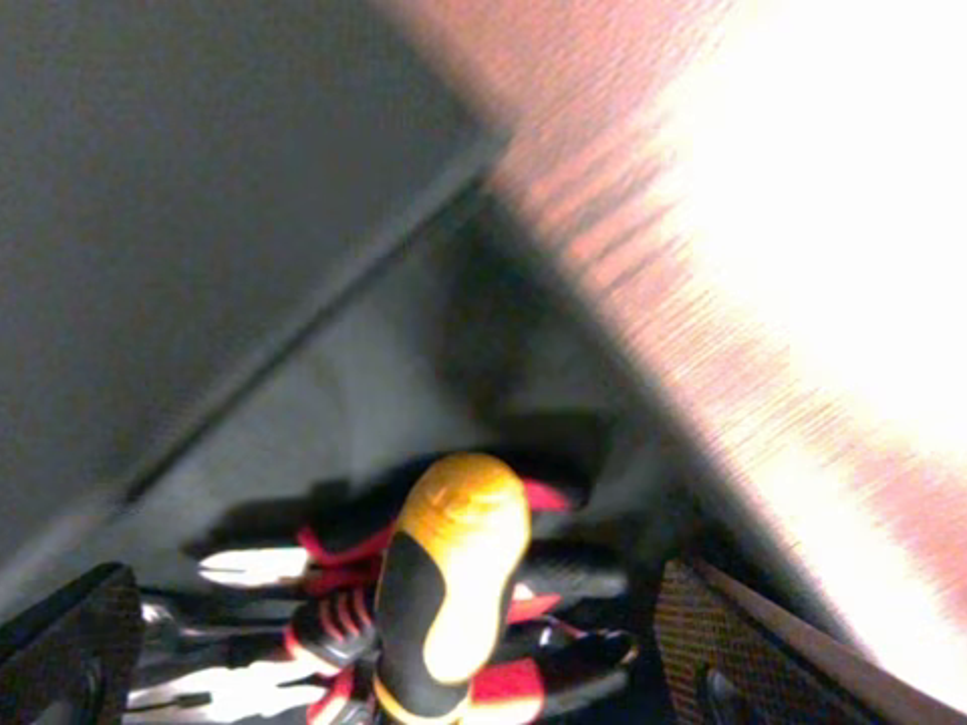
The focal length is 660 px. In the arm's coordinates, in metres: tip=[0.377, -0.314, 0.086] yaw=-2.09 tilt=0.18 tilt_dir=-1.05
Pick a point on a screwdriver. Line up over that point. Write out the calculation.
Screwdriver: at (458, 542)
Spot straight below the gripper: (372, 392)
Offset right in the image ≈ 0.015 m
Offset up in the image ≈ -0.011 m
Image right, in the arm's axes = (cos(yaw), sin(yaw)) = (cos(-2.09), sin(-2.09)) = (-0.496, -0.868)
Image up, in the arm's axes = (-sin(yaw), cos(yaw)) = (0.868, -0.496)
Move = offset right × image right + offset up × image up = 0.015 × (-0.496, -0.868) + (-0.011) × (0.868, -0.496) = (-0.017, -0.008) m
New position = tip + move = (0.377, -0.314) + (-0.017, -0.008) = (0.360, -0.322) m
Distance to move = √((-0.017)² + (-0.008)²) = 0.019 m
Lined up before the move (within 0.02 m)? 0.019 < 0.02, so yes
